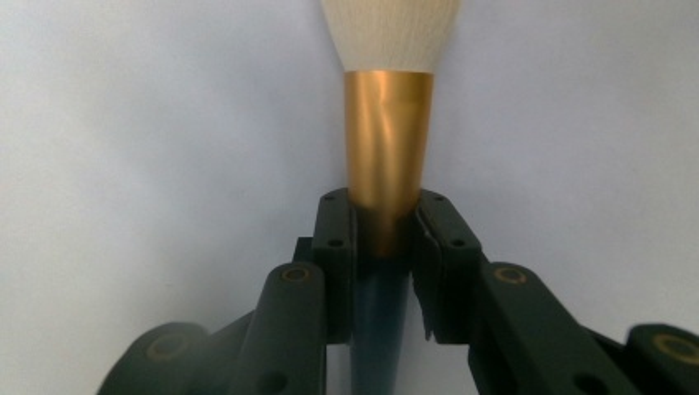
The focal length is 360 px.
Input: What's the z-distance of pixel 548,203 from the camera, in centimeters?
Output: 10.7 centimeters.
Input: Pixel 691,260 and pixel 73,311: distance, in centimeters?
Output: 19.9 centimeters.
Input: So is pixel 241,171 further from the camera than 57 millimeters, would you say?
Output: Yes.
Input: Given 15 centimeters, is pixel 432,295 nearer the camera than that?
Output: Yes.
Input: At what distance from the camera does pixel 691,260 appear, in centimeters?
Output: 11.0 centimeters.
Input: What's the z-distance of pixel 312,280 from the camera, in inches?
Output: 2.6 inches.
